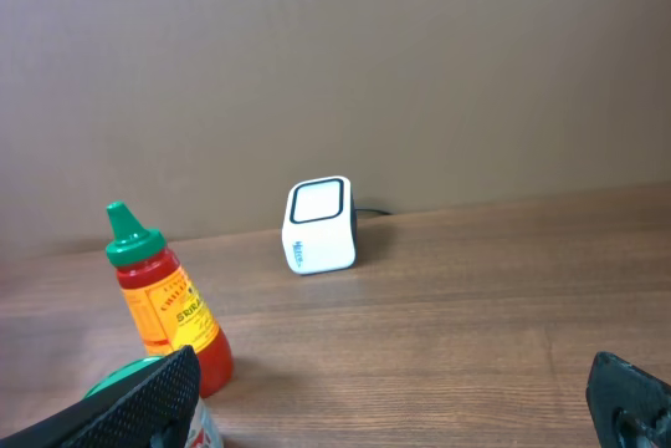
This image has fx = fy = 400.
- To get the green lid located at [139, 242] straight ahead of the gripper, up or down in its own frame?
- Move down.
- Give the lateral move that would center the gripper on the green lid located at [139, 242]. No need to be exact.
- Close to 19 centimetres left.
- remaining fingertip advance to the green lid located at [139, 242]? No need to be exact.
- 20 centimetres in the pointing direction.
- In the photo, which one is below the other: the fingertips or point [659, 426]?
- Point [659, 426] appears below the fingertips in the photo.
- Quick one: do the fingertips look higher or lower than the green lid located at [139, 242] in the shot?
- In the shot, the fingertips appear lower than the green lid located at [139, 242].
